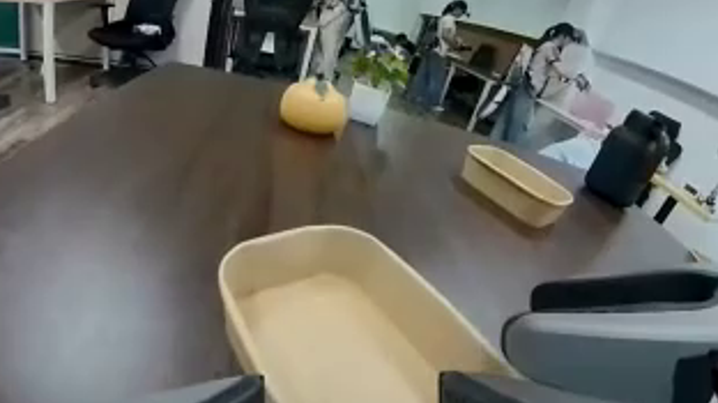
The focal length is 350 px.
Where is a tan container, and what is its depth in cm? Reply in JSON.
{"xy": [518, 187], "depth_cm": 43.8}
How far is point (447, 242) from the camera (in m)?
0.349
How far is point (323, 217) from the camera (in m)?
0.325
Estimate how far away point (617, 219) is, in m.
0.609
